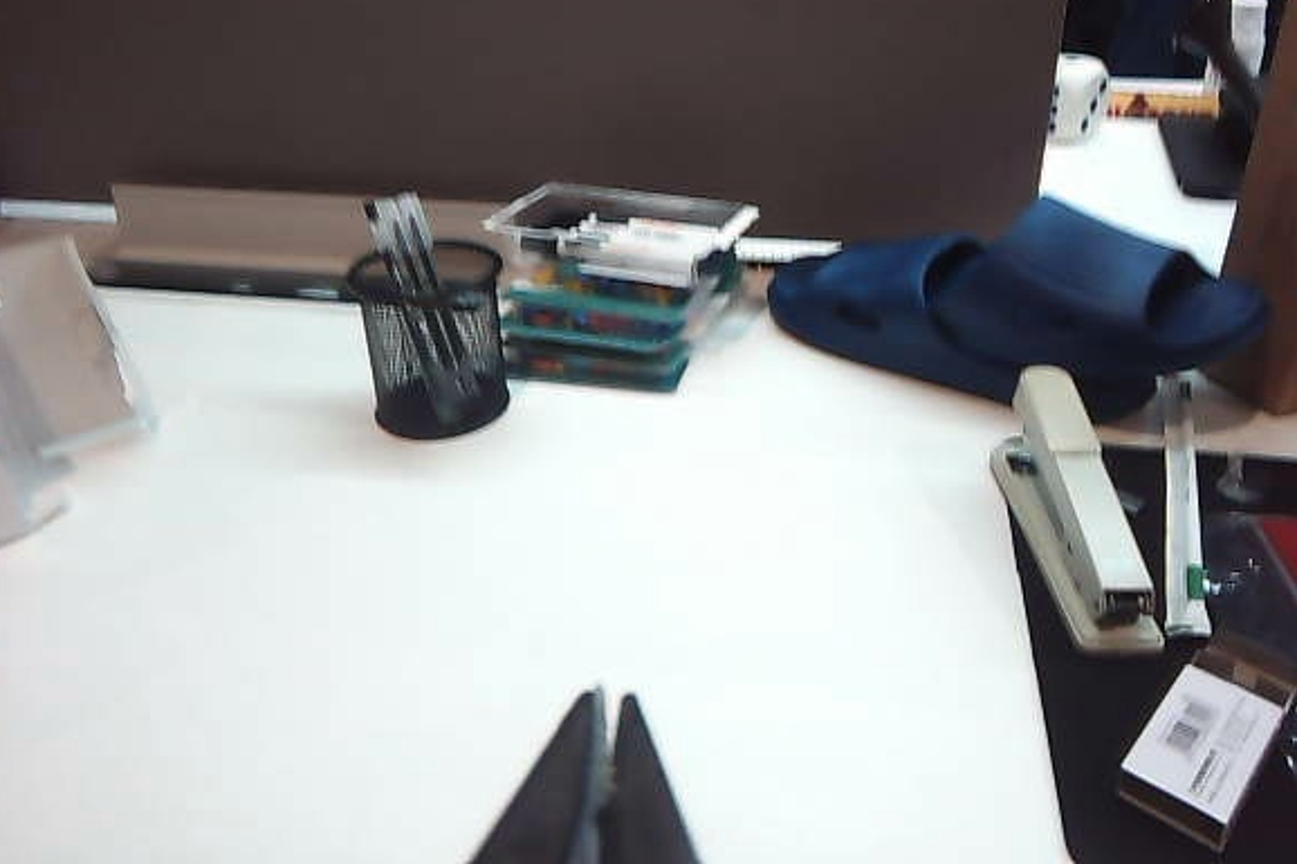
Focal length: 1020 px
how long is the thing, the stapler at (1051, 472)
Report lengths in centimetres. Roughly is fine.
15 centimeters
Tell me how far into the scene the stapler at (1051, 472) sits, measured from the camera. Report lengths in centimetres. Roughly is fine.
50 centimeters
